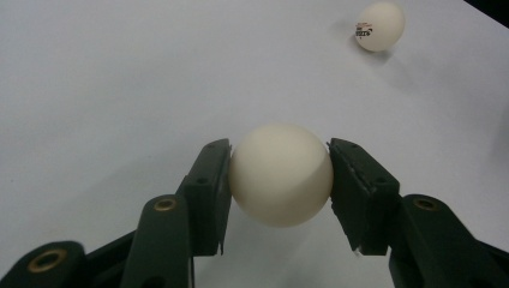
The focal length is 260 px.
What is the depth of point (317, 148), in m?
0.090
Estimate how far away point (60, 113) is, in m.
0.146
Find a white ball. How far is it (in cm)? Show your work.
Position in the image: (280, 174)
Edge pixels: (229, 175), (331, 175)
Span in the image = 331 - 229 = 102 px
Real span ≈ 3.5 cm
Distance = focal length · real span / span in the image = 260 · 3.5 / 102 = 8.9 cm
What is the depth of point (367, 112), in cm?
20.3
